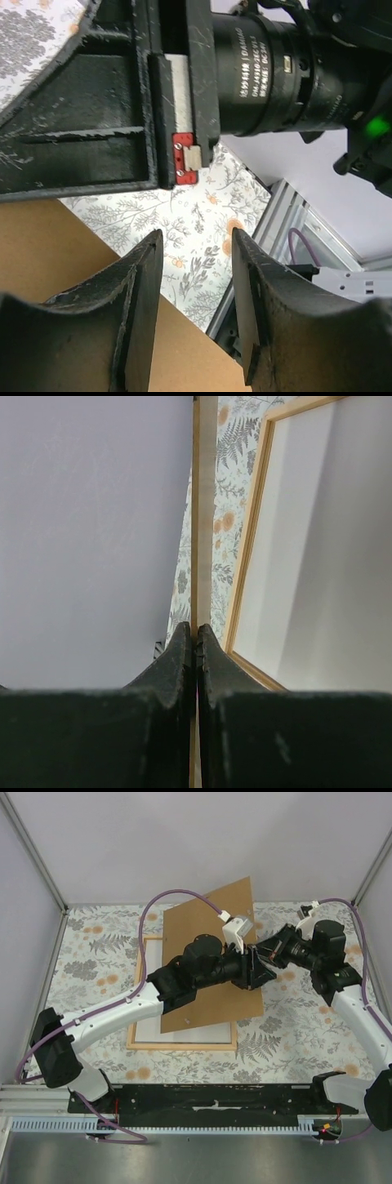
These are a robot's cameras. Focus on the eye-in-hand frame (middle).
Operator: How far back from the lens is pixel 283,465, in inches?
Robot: About 19.9 inches from the camera.
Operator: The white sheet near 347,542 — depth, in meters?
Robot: I'd say 0.393 meters.
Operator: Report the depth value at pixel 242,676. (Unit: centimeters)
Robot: The camera is 8.5 centimeters from pixel 242,676.
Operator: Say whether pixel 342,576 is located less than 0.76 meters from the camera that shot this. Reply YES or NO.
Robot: YES.
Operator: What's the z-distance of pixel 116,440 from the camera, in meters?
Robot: Approximately 0.774 meters.
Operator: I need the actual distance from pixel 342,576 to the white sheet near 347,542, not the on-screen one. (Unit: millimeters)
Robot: About 43 millimeters.
